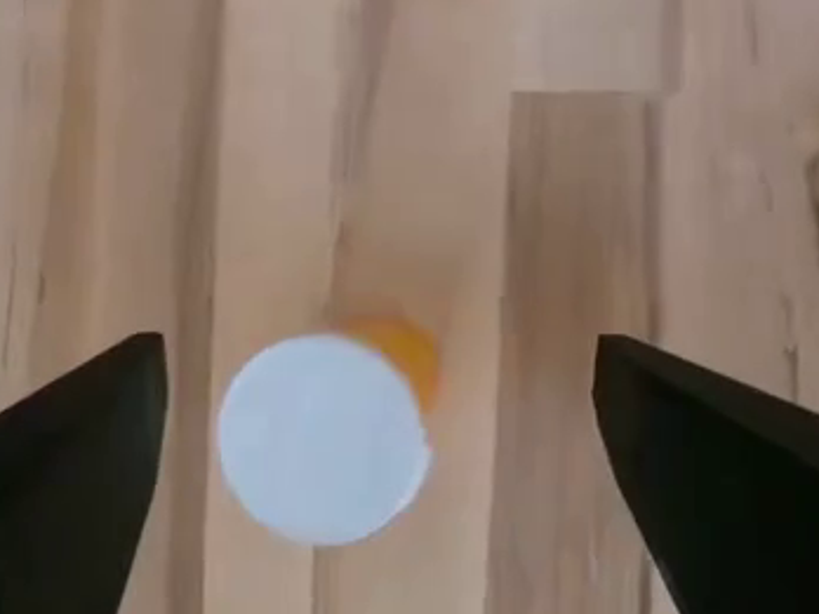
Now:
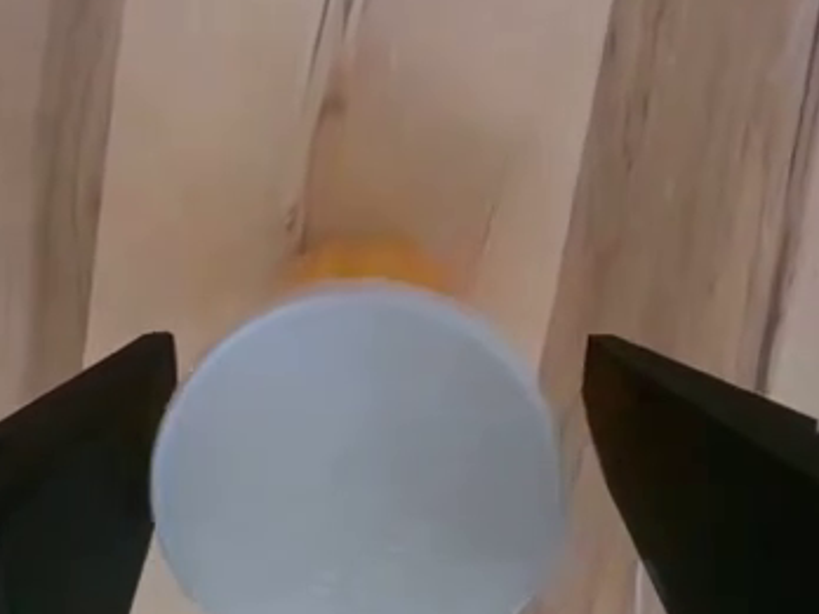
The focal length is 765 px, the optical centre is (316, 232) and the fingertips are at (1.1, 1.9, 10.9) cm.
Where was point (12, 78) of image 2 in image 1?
[160, 233]
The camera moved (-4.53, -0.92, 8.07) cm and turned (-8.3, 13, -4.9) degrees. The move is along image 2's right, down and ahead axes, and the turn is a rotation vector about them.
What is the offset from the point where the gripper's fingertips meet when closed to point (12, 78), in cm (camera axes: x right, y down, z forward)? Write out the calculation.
Match in image 1: (160, 233)
Lens distortion: small
Corrected for the turn = (160, 233) rotated by (8.3, -13, 4.9) degrees = (-31, 94)
Parallax in x = -31 - 12 = -43 px
Pixels from centre = -31 - 316 = -347 px
Depth = (focal length * move right - pixels from centre * move ahead) / parallax = (765 * (-4.53) - (-347) * 8.07) / (-43) = (-3465.45 - (-2800.29)) / (-43) = -665.16 / (-43) = 15.5 cm
Right of the camera = (x - centre x) * depth / focal length = (12 - 316) * 15.5 / 765 = -6.2 cm
Down from the camera = (y - centre y) * depth / focal length = (78 - 232) * 15.5 / 765 = -3.1 cm
From the fingertips = (right, down, depth) - fingertips = (-6.2, -3.1, 15.5) - (1.1, 1.9, 10.9) = (-7.3, -5.0, 4.6) cm
Would closing now pinch that exact spot? no
